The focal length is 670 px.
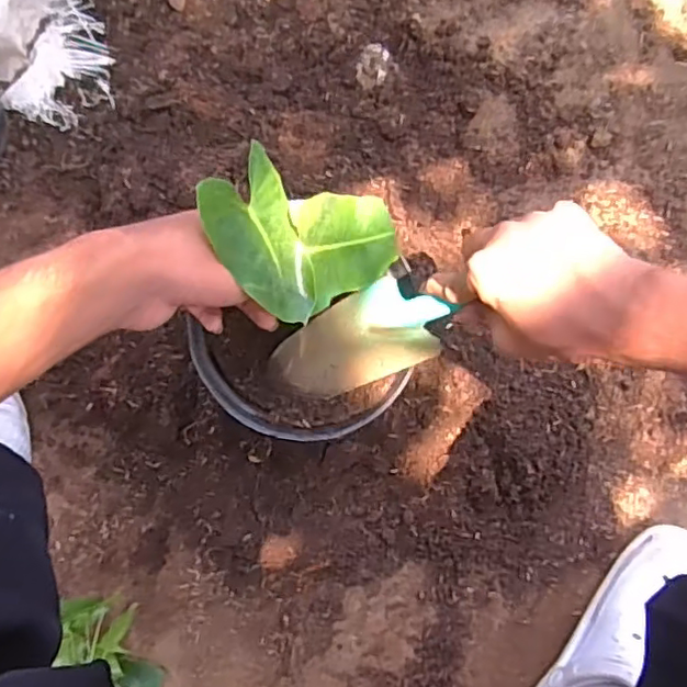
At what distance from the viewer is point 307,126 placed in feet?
2.244

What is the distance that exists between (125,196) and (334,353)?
0.881 ft

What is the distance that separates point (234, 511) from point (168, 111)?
16.18 inches

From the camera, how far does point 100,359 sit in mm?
654

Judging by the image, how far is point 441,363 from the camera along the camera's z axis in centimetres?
66.5

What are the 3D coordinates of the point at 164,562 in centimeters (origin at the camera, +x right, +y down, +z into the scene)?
(-16.9, 20.8, 62.7)

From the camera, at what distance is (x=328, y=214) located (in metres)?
0.432

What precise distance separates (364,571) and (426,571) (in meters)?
0.058

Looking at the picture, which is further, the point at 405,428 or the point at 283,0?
the point at 283,0

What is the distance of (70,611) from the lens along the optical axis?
0.593 meters

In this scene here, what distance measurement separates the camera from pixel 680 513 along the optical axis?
0.634 m

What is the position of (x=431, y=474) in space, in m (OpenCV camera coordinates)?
(0.085, 0.127, 0.634)

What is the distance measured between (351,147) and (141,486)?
15.67 inches

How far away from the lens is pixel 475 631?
0.616 m

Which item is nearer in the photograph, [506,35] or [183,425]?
[183,425]

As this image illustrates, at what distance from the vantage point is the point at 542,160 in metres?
0.719

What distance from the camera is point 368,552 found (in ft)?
2.040

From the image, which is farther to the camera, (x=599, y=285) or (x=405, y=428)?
(x=405, y=428)

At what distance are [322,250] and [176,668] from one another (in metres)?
0.423

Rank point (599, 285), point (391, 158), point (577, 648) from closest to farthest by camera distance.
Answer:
point (599, 285) → point (577, 648) → point (391, 158)

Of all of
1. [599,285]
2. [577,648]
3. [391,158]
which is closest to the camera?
[599,285]

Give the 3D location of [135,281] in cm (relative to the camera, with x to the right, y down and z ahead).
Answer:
(-10.0, -2.9, 32.2)

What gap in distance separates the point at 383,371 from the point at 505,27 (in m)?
0.462
